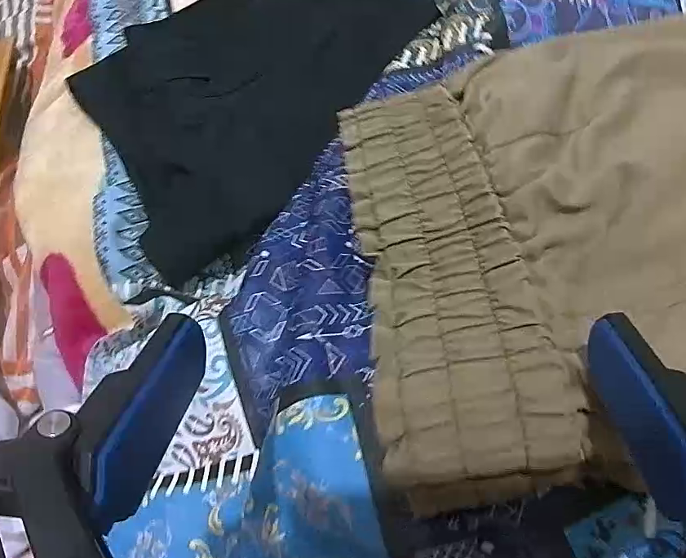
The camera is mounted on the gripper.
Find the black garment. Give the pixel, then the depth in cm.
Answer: 248,113, 34.5 cm
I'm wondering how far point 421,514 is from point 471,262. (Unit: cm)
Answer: 8.0 cm
